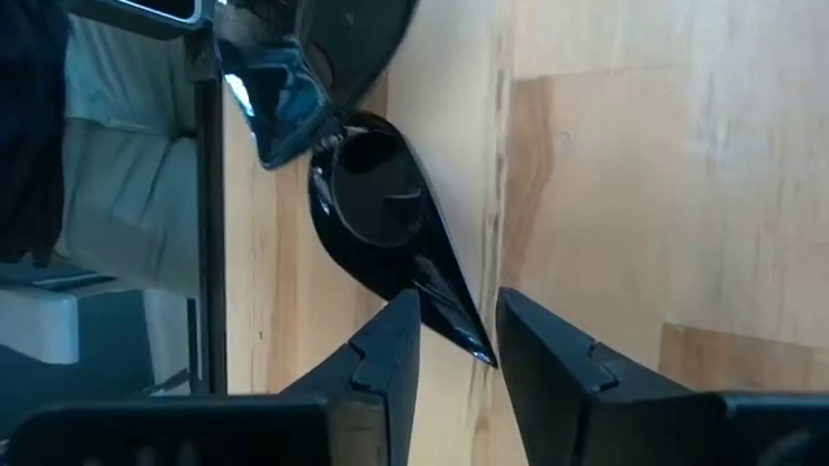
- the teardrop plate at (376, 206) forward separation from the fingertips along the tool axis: 1.3 in
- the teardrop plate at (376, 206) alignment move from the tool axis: left by 1.0 in / up by 0.7 in
